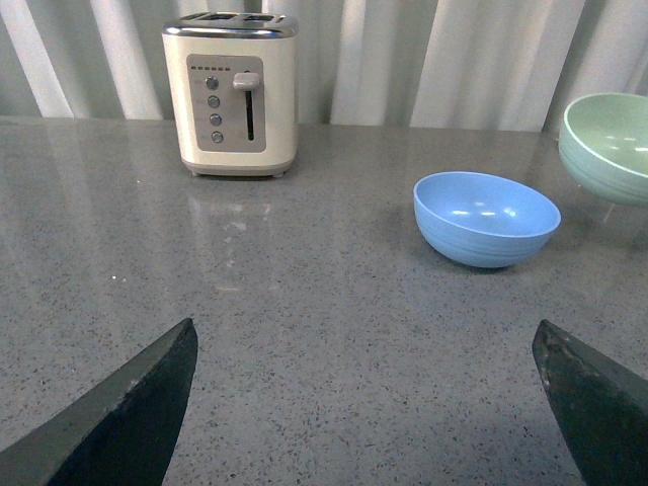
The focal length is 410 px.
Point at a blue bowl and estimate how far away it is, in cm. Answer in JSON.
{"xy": [482, 220], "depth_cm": 44.0}
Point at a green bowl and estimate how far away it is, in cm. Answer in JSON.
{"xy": [603, 129], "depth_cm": 44.5}
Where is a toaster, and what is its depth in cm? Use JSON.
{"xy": [230, 61], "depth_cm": 44.4}
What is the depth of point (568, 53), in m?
0.726
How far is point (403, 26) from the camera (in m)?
0.691
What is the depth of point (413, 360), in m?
0.287
